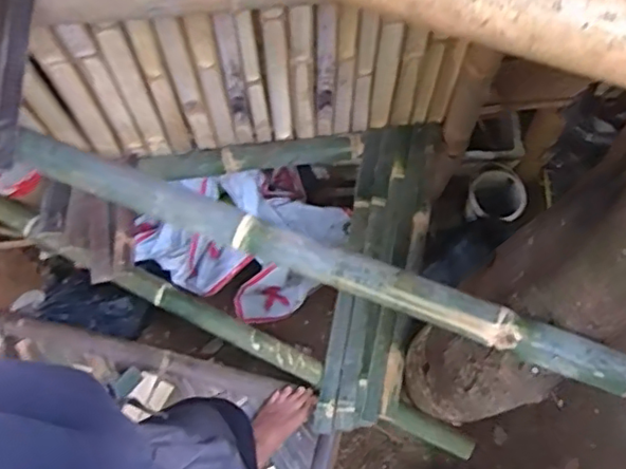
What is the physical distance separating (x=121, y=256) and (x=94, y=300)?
2.143ft

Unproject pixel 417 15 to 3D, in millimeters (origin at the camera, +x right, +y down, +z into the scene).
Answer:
(66, -139, 376)

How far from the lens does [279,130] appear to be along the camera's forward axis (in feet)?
5.114

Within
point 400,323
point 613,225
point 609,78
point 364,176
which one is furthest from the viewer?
point 364,176

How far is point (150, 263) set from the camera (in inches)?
79.39

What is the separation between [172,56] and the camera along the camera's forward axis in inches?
48.53

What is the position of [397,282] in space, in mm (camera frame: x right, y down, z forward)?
(110, 62, 790)

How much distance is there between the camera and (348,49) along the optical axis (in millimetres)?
1272

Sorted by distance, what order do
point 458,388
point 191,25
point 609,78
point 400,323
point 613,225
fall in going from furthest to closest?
point 400,323 > point 191,25 > point 458,388 > point 613,225 > point 609,78

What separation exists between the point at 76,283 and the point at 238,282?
1.689 ft

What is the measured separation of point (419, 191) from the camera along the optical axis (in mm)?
1494

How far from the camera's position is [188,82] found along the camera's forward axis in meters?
1.337

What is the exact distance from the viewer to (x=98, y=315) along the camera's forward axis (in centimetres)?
207.2

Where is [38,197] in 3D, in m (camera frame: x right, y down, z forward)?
(-0.647, -0.093, 1.553)

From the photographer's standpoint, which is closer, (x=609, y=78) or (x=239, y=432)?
(x=609, y=78)

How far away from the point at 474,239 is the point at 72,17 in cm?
126.3

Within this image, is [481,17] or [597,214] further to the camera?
[597,214]

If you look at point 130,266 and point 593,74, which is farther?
point 130,266

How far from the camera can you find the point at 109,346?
1517 mm

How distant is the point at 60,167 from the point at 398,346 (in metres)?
0.806

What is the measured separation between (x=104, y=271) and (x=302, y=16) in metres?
0.739

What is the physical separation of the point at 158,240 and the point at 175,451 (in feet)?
4.693

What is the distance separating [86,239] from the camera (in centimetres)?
149.2
